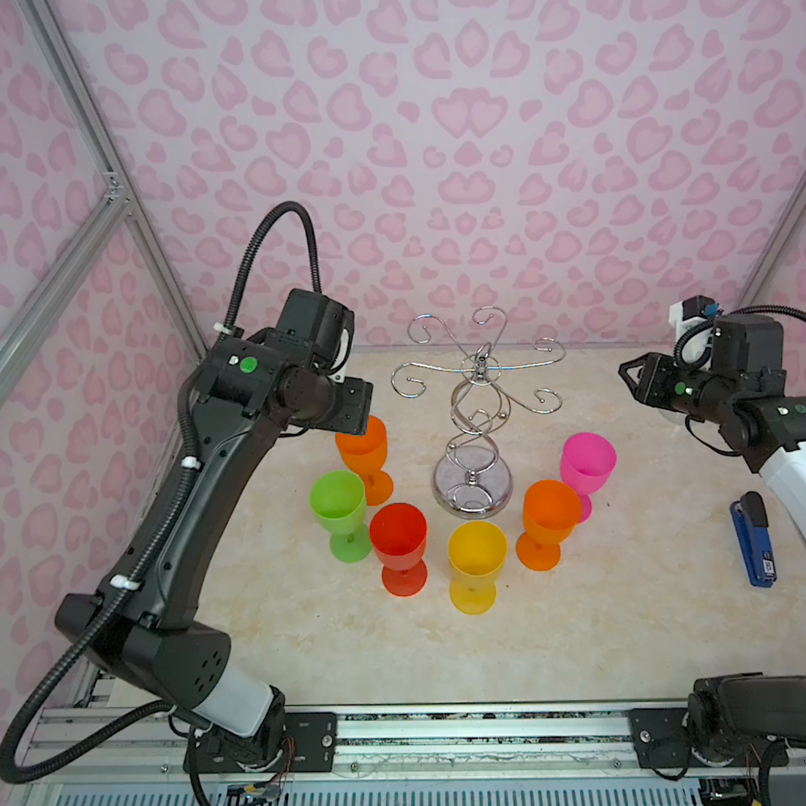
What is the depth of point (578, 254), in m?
1.084
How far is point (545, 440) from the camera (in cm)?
107.9
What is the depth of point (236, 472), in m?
0.457
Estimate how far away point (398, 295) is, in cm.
115.7
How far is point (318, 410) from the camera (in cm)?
58.1
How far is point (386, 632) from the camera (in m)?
0.846
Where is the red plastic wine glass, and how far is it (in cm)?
(402, 533), 79.5 cm
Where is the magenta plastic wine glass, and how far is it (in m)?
(587, 461), 0.897 m
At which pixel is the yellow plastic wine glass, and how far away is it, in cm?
(477, 550), 81.4 cm
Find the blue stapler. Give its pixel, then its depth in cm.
(750, 513), 92.0 cm
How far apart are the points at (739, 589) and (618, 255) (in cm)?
63.7
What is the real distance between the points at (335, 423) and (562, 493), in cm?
36.6
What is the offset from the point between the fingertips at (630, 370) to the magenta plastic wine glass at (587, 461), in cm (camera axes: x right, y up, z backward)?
-3.0, -14.4, -11.3
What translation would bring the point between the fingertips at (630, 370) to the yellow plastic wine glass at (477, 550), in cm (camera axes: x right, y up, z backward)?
-21.6, -26.6, -2.9
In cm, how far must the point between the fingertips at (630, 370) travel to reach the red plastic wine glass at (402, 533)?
40.3
